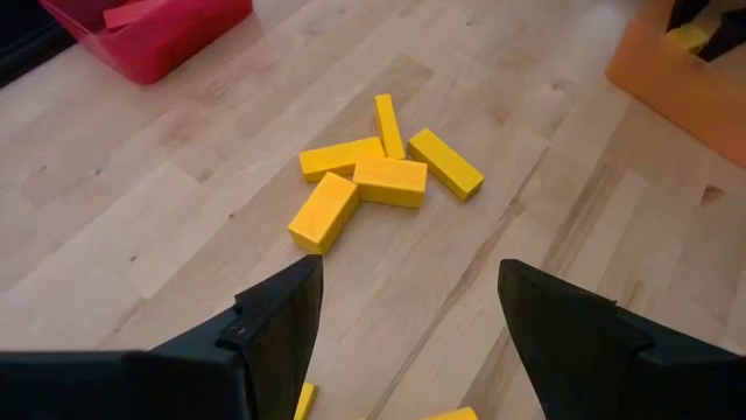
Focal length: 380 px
Query: Measure the sideways offset of the small yellow block at <335, 158> from the jaws.
Result: Left 1.9 in
Query: Measure the sideways offset of the red bin at <143, 48> from the jaws.
Result: Left 9.4 in
Query: Measure the sideways offset of the orange bin at <697, 97> from the jaws.
Result: Right 11.5 in
Query: How far off is the red bin at <143, 48> from whoever took this picture?
Result: 14.3 in
Query: how far forward along the gripper's pointing direction is the small yellow block at <335, 158> relative to the finger tips
Result: 9.3 in
Query: Distance from the jaw tips to the orange bin at <697, 97> along the approach axis?
Result: 10.8 in
